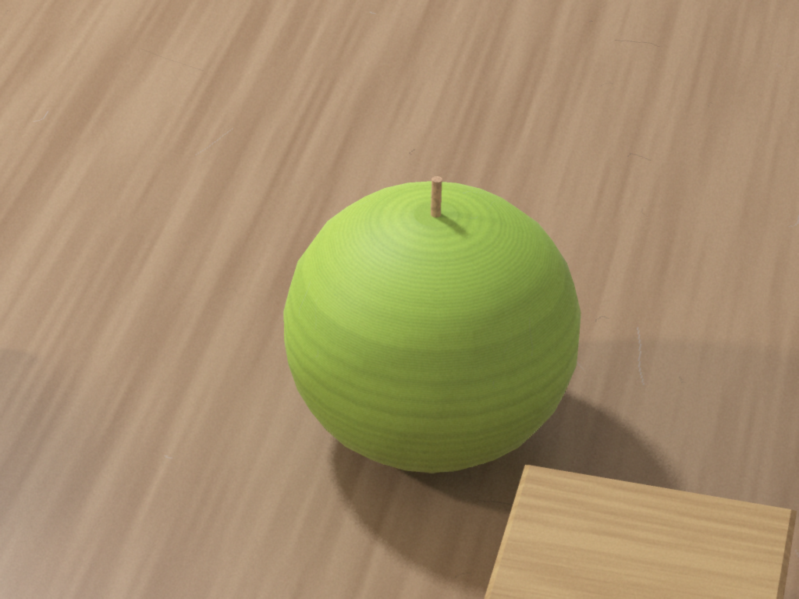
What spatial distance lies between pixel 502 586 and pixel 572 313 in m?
0.091

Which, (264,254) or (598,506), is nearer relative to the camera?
(598,506)

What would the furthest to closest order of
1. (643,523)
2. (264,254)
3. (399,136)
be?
(399,136) > (264,254) > (643,523)

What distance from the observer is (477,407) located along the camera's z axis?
0.575 metres

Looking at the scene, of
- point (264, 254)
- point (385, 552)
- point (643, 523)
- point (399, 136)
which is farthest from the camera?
point (399, 136)

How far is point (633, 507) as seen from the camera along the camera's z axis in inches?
21.46

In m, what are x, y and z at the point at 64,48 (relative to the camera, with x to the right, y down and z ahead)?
(-0.106, -0.079, 0.773)

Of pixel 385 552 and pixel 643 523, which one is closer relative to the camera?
pixel 643 523

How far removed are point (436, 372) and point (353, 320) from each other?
0.023 metres

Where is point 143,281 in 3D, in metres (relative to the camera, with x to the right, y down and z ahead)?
(-0.071, -0.005, 0.675)

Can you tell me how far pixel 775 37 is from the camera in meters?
0.786

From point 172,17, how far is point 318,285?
230 millimetres

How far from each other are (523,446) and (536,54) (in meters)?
0.192

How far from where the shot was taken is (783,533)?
0.539 m

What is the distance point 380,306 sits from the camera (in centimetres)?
57.2

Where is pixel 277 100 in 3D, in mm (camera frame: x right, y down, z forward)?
(-37, -61, 751)

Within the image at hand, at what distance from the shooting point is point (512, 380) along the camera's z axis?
1.891 feet

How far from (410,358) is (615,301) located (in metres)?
0.117

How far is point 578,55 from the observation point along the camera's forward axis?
2.542ft

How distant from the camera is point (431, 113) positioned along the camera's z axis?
746 millimetres

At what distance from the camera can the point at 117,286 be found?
673 millimetres

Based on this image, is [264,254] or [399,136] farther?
[399,136]

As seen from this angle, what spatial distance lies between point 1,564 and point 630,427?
0.163m
